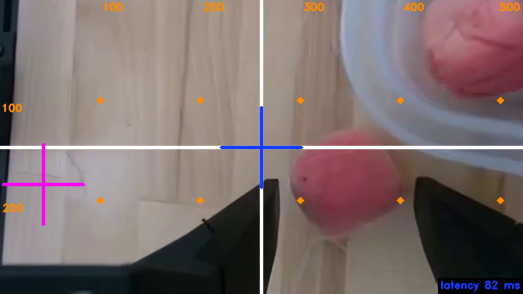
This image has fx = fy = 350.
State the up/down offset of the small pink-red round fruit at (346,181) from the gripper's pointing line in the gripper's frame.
0.6 centimeters up.
